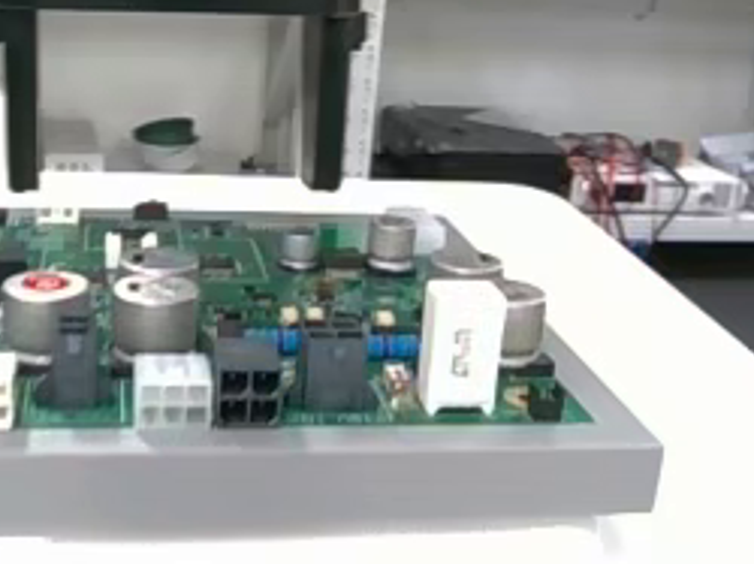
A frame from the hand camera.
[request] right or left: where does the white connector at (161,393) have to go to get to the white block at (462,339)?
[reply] right
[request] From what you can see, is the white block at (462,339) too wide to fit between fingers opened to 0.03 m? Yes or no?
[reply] no
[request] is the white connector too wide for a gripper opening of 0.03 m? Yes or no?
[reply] no
